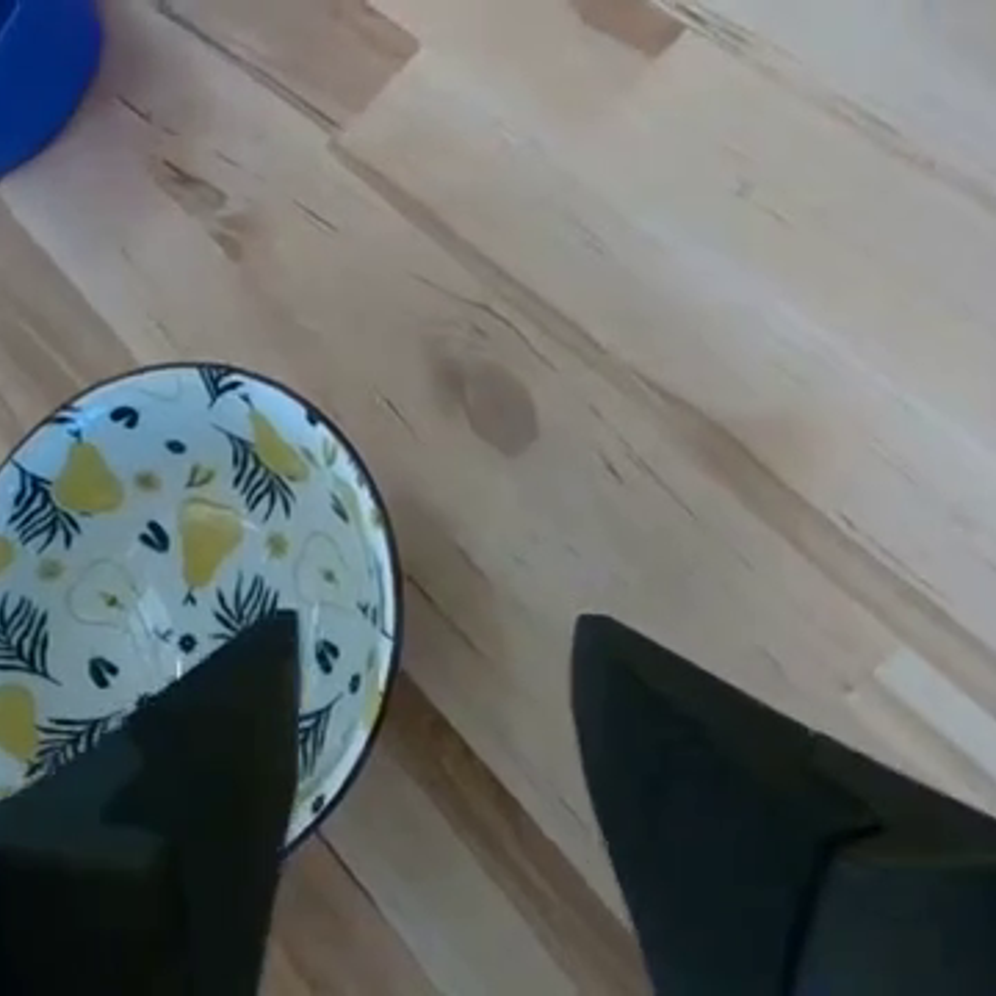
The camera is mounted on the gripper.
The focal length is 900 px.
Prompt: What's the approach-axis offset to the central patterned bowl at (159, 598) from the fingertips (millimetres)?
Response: Estimated 128 millimetres.

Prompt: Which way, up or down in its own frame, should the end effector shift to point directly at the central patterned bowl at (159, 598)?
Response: It's down in the gripper's frame.

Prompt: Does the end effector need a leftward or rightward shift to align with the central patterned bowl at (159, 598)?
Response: That's left.

